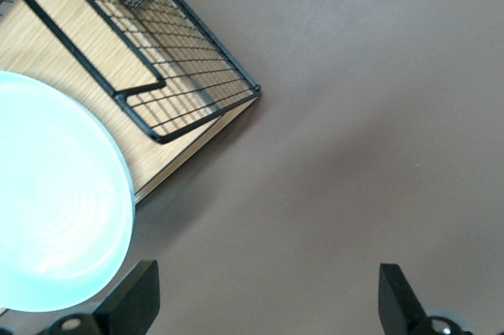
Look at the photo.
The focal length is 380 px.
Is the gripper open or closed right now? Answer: Open.
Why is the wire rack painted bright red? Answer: It isn't red; it's black.
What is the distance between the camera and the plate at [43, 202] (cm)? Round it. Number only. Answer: 28
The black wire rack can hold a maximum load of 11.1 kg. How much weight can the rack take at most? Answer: The rack can take at most 11.1 kg.
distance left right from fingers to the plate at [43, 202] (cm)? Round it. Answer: 18 left
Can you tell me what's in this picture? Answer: A pale turquoise round dish and a black wire rack on a light wooden surface are seen from above, next to a plain grey-brown area, with two black gripper fingers at the bottom edge.
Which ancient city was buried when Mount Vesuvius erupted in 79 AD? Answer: Pompeii was buried by that eruption, along with nearby towns such as Herculaneum.
